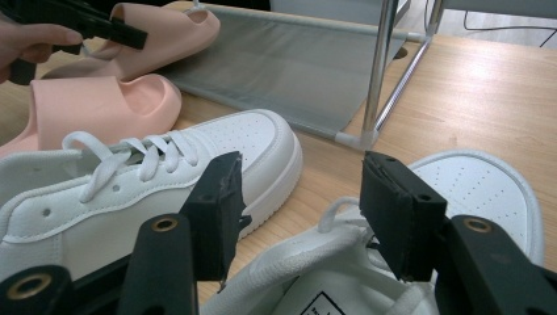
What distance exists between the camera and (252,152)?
0.211 m

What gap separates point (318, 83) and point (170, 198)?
0.255 metres

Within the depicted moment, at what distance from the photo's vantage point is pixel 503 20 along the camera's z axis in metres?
1.853

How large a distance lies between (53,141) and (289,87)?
0.254 m

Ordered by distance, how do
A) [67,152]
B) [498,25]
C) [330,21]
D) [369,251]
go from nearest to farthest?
1. [369,251]
2. [67,152]
3. [330,21]
4. [498,25]

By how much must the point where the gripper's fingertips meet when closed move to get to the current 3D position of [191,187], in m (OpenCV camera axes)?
(-0.064, 0.012, 0.068)

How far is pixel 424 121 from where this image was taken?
11.84 inches

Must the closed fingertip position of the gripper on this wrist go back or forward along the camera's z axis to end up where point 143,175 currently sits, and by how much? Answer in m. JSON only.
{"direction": "forward", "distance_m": 0.052}

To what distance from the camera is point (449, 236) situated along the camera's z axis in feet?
0.221

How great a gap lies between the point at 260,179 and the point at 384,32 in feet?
0.443

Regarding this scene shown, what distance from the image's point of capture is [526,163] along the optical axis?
0.822 feet

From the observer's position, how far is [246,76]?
395 millimetres

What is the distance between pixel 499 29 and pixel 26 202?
236.8 cm

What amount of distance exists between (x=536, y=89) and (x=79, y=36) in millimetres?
503

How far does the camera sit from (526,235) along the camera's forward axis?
0.492 ft

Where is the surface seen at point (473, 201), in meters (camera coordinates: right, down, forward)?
(0.111, 0.025, 0.161)

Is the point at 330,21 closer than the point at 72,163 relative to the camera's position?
No

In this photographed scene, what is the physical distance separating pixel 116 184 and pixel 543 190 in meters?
0.312

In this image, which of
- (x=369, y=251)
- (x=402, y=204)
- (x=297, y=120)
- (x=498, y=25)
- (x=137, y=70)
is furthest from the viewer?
(x=498, y=25)

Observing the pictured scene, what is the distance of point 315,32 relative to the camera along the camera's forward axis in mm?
474

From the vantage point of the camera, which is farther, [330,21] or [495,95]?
[330,21]

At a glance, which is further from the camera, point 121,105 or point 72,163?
point 121,105

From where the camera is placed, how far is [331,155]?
279 mm

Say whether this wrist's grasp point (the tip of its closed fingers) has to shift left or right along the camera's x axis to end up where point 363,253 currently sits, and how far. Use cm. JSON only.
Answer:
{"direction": "right", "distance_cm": 2.9}

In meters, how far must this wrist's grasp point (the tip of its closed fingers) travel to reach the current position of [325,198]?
0.139

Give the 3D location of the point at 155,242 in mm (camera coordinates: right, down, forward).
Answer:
(-26, 18, 61)

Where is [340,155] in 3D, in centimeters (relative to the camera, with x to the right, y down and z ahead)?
(6.1, -0.2, 27.7)
